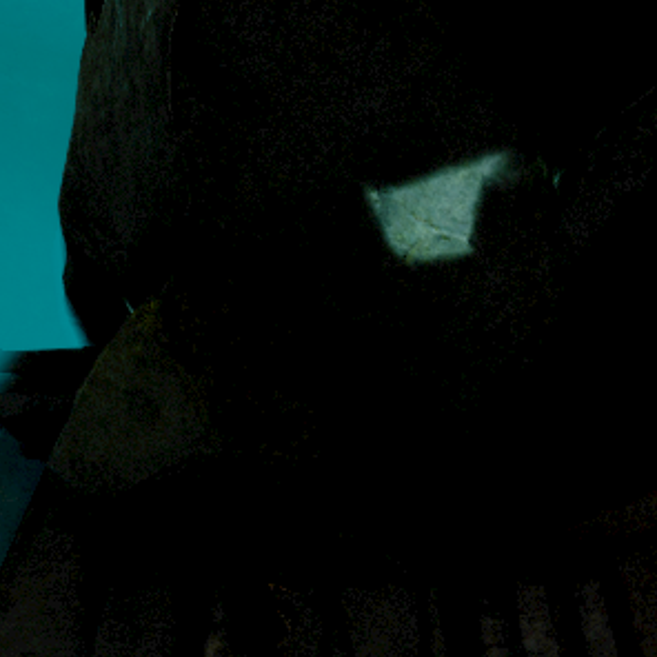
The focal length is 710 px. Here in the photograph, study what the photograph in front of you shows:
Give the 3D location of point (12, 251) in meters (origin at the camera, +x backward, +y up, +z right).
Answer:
(-5.53, 0.47, -2.16)

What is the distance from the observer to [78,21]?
6.83 meters

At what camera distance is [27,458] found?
423 cm

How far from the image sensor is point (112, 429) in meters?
2.68

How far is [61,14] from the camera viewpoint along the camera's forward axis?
6.80m

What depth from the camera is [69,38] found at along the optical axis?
6.70m

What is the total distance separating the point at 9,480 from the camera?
4.14 m

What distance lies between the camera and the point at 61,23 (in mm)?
6750

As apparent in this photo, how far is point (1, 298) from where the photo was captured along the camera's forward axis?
5.32 metres

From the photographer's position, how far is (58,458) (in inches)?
115
